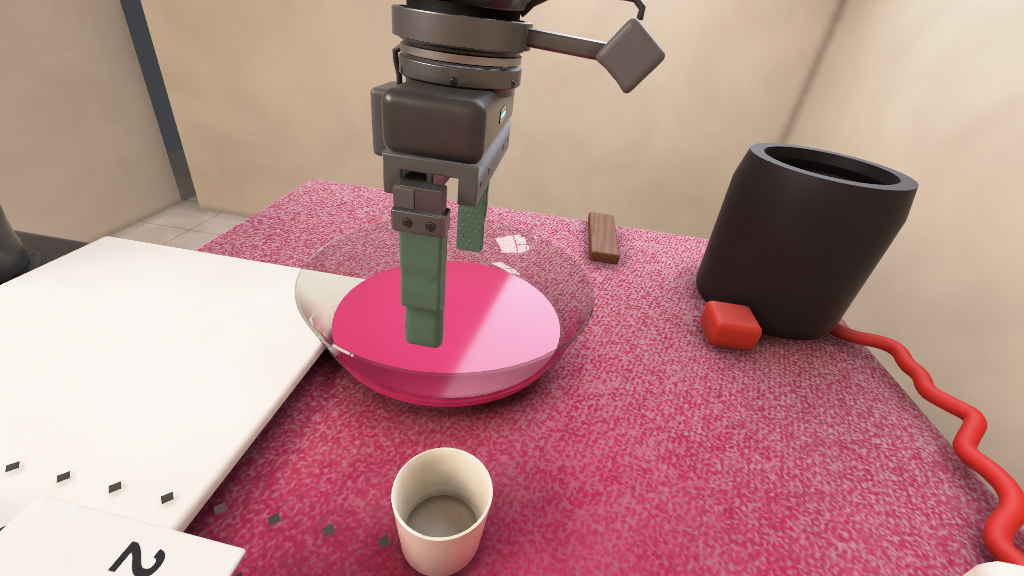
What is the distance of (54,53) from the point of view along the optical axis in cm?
177.2

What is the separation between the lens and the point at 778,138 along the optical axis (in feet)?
6.15

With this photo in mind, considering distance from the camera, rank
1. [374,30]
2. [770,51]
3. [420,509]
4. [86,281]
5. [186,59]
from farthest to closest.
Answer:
1. [186,59]
2. [374,30]
3. [770,51]
4. [86,281]
5. [420,509]

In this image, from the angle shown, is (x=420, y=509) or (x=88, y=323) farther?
(x=88, y=323)

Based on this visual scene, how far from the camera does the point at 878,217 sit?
1.687ft

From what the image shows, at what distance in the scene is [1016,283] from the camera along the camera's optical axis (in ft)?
2.86

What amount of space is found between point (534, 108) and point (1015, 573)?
1.95 metres

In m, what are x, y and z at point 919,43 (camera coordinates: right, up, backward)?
(1.130, 0.678, -1.221)

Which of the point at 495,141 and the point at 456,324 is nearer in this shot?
the point at 495,141

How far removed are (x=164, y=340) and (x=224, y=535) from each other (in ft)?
0.75

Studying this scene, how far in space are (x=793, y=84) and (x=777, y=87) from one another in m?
0.06

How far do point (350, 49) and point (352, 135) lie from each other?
37.0 centimetres

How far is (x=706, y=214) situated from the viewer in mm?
2086

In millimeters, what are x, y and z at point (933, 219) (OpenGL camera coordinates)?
(1038, 169, -1084)

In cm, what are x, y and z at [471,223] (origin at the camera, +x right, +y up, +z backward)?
(-3.1, 5.0, -34.0)

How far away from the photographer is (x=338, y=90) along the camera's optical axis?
2016 mm

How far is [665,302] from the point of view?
0.67 m

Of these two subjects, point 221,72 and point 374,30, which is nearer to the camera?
point 374,30

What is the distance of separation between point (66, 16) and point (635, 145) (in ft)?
7.93

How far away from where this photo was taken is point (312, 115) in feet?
6.87

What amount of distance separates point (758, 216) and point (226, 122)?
245.9 cm

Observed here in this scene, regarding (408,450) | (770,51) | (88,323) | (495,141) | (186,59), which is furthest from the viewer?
(186,59)

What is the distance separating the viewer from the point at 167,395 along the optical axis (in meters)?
0.39
